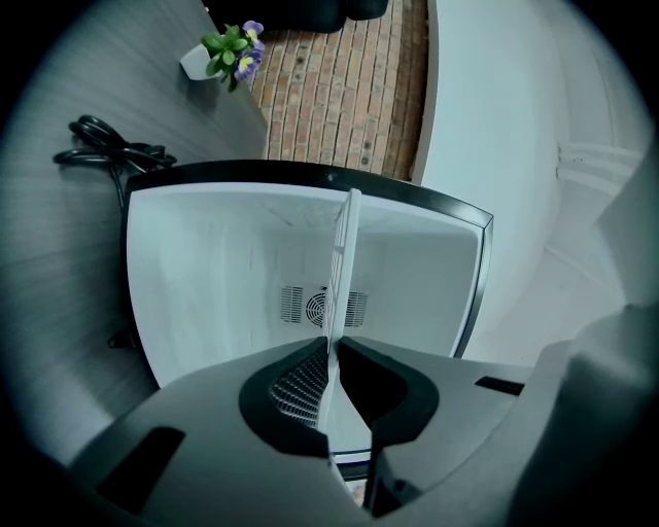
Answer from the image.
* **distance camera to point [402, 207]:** 4.8 inches
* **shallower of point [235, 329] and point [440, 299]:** point [440, 299]
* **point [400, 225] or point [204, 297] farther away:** point [204, 297]
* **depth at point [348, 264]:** 3.9 inches
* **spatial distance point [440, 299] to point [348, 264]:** 6.1 inches
